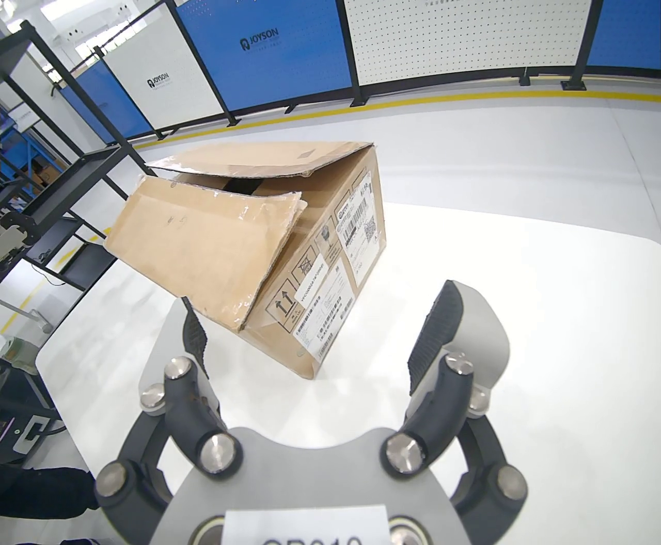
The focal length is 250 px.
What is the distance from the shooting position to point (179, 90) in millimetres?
2703

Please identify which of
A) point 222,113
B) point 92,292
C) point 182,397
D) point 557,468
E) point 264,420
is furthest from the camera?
point 222,113

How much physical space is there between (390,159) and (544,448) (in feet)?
5.225

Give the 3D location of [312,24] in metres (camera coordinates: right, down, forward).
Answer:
(-0.073, -1.887, 1.794)

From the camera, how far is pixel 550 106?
1368mm

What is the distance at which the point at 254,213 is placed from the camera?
0.222 metres

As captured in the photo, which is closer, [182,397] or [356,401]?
[182,397]

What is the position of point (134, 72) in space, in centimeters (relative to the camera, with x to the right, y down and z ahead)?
(-217.3, -228.4, 266.9)

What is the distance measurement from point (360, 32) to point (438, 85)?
0.722m

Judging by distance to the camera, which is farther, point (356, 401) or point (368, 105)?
point (368, 105)

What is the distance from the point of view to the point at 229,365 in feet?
1.145

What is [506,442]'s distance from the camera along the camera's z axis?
219mm

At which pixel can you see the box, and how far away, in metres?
(268, 243), 0.201 metres

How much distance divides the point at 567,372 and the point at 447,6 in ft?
7.294

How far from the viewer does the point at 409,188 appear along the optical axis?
1.333m

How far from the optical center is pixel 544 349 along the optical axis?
248mm

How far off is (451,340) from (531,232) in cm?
35.3

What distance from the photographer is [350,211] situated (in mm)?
266
